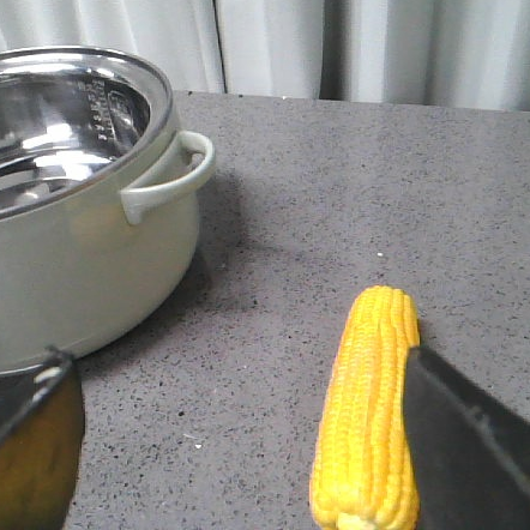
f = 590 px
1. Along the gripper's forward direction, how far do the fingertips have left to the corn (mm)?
about 105 millimeters
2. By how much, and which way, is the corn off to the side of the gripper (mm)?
right by 54 millimeters
